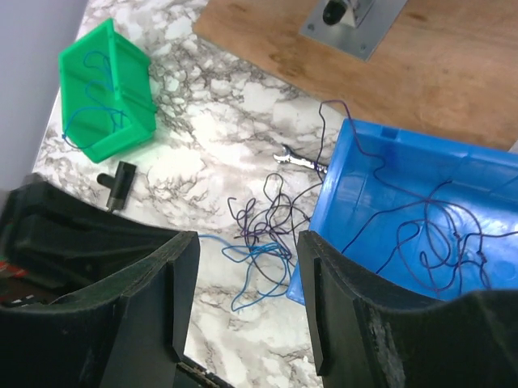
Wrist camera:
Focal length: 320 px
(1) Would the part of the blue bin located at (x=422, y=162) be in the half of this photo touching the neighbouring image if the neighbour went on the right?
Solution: yes
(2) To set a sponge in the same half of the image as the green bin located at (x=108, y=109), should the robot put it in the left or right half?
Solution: left
